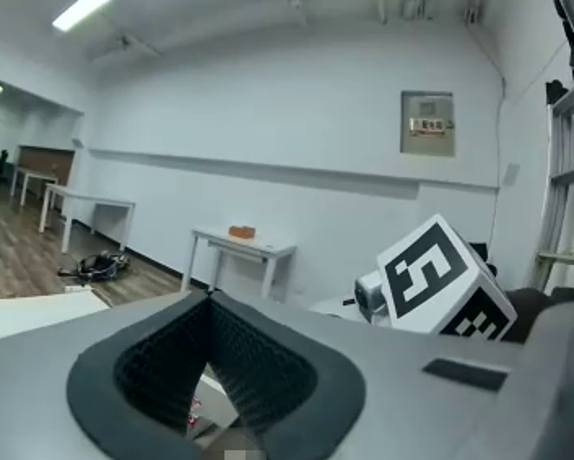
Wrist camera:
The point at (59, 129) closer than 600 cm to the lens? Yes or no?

yes

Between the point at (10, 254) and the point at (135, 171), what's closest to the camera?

the point at (10, 254)

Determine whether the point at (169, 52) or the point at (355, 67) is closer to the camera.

the point at (355, 67)

